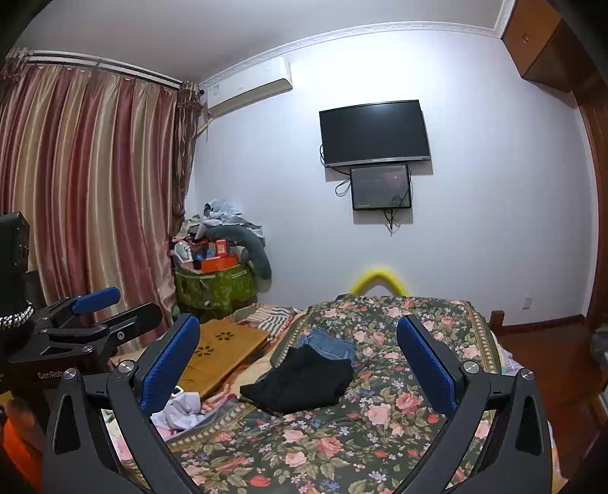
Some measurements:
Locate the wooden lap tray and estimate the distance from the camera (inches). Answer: (223, 350), 32.0 inches
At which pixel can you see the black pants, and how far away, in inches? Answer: (304, 380), 21.8 inches
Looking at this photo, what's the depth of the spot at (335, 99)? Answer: 58.1 inches
